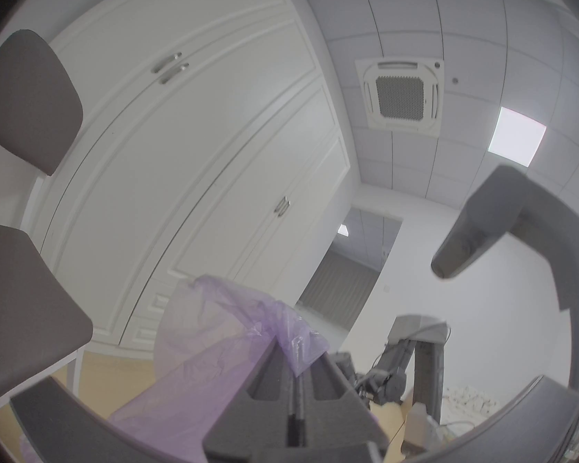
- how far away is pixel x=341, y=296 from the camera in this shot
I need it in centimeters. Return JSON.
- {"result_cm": 619.5}
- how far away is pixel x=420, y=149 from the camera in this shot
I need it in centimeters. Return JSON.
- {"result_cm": 181.6}
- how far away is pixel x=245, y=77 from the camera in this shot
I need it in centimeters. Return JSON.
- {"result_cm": 57.3}
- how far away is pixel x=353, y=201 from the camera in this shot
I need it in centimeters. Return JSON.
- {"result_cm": 310.3}
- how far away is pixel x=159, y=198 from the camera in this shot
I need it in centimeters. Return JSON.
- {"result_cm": 52.2}
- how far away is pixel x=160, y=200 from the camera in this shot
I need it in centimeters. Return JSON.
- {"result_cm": 52.7}
